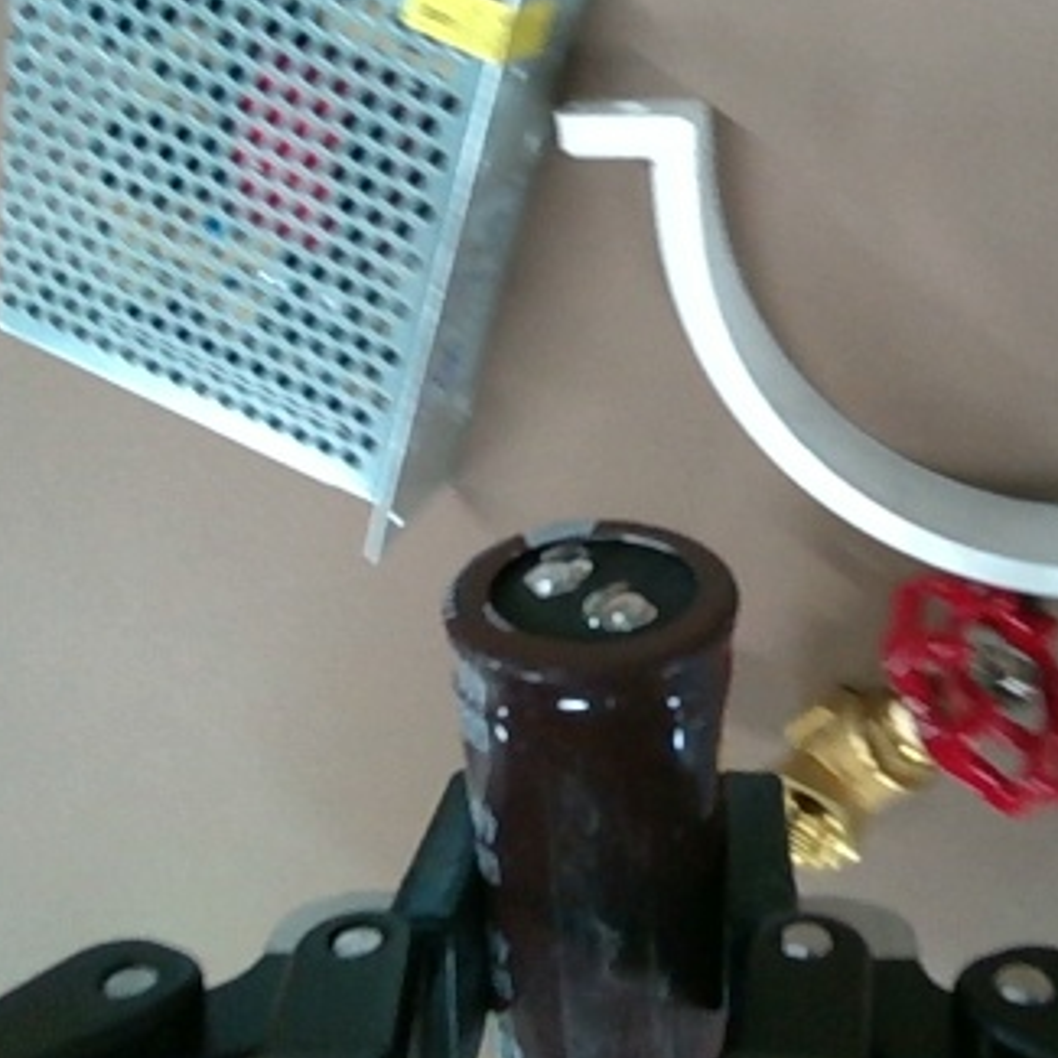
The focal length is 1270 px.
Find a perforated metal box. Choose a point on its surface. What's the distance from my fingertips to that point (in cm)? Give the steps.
Where the fingertips would meet: pixel (611, 887), depth ≈ 16.4 cm
Perforated metal box: pixel (255, 154), depth ≈ 23.8 cm
Ahead = object depth − fingertip depth = 23.8 − 16.4 = 7.4 cm
Right of the fingertips ≈ -7.2 cm
Down from the fingertips ≈ -11.1 cm
Total distance = √(ahead² + right² + down²) = √(7.4² + (-7.2)² + (-11.1)²) = 15.2 cm
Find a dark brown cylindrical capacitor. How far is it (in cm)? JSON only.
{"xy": [590, 805], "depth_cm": 11.9}
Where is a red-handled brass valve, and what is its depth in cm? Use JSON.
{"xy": [958, 708], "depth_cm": 23.9}
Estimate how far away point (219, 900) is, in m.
0.393
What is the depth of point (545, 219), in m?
0.267
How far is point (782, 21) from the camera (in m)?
0.237
